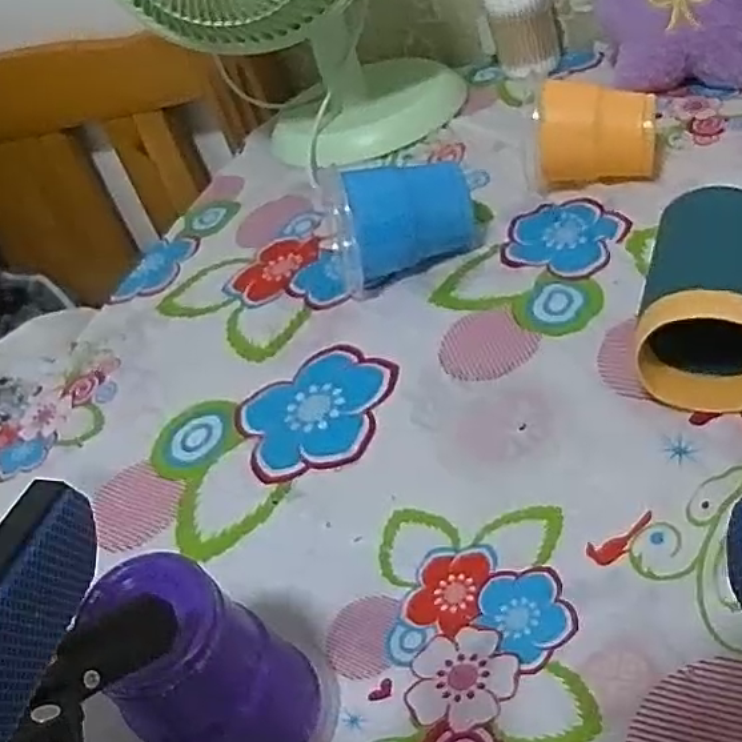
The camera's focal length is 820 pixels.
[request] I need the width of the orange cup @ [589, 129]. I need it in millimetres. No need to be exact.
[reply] 73
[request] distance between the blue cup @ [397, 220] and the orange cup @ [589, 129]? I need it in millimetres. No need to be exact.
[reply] 130
